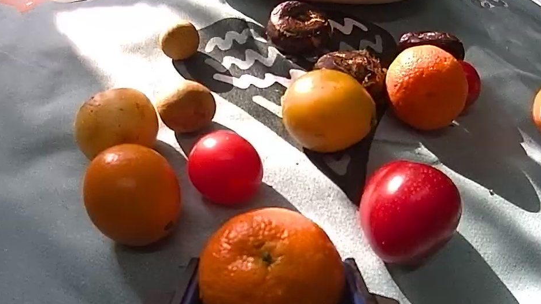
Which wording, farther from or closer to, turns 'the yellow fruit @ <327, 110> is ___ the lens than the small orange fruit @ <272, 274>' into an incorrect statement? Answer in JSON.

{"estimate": "closer to"}

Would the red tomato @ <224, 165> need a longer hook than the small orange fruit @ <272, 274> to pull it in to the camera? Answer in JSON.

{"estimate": "yes"}

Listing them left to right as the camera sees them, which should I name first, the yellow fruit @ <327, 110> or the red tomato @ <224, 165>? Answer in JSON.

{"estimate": "the red tomato"}

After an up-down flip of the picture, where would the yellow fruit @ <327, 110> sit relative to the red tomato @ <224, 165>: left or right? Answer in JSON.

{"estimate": "right"}

